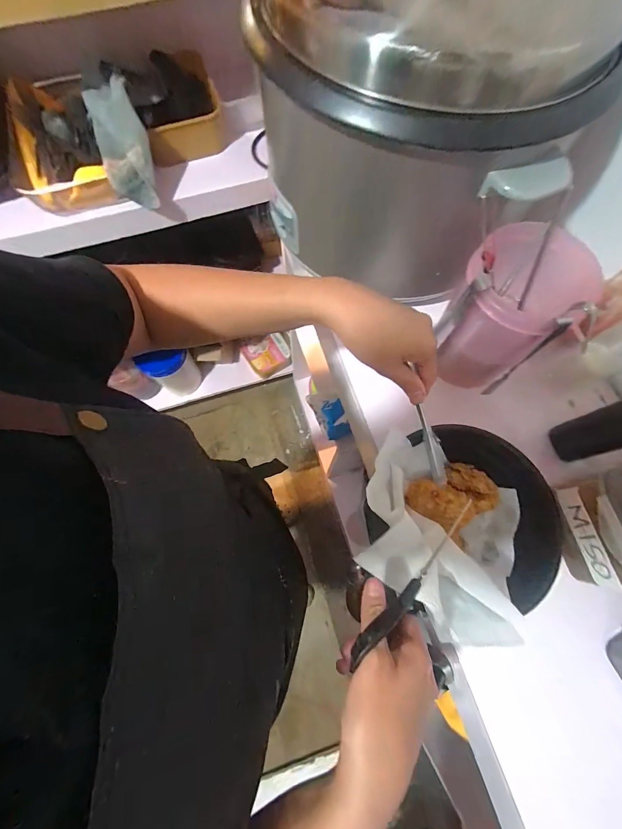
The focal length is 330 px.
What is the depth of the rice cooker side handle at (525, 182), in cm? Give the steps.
Edge pixels: (478, 194), (573, 173)
Real span: about 9.0 cm
Span in the image = sqrt((573 - 478)^2 + (194 - 173)^2) = 97 px
Depth = focal length * real span / span in the image = 330 * 9.0 / 97 = 30.6 cm
